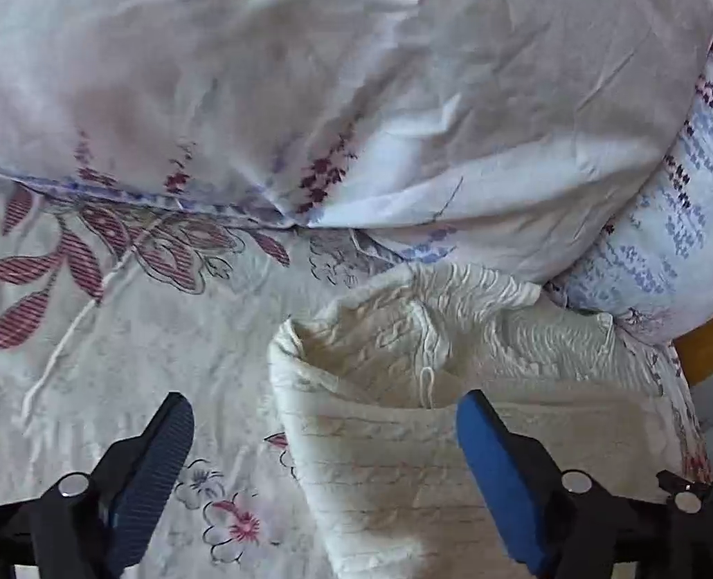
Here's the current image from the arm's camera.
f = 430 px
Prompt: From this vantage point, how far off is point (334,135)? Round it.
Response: 17cm

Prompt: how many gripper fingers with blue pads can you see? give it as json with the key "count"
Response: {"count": 2}

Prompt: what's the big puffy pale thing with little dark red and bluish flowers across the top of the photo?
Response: it looks like a pillow in a floral pillowcase.

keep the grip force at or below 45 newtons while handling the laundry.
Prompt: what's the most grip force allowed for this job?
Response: the grip force can go up to 45 newtons.

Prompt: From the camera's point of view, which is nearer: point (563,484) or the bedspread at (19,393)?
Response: point (563,484)

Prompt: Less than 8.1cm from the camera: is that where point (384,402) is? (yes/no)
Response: no

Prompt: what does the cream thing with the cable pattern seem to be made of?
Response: knitted fabric

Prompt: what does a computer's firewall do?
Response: filters network traffic

